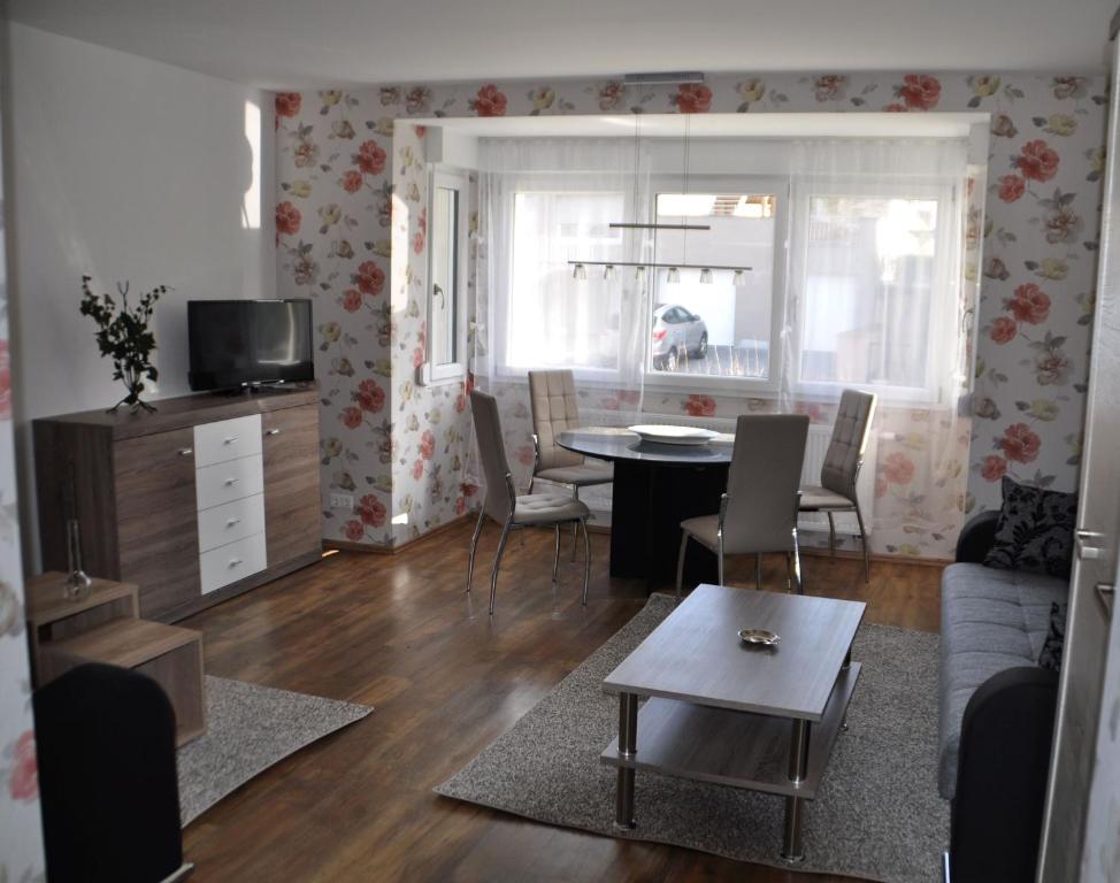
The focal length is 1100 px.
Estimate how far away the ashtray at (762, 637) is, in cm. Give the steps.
Opposite edges: (739, 636), (780, 639)
Real span ≈ 12.9 cm
Span in pixels = sqrt((780 - 739)^2 + (639 - 636)^2) = 41 px
Depth = focal length * real span / span in pixels = 1100 * 12.9 / 41 = 346.1 cm
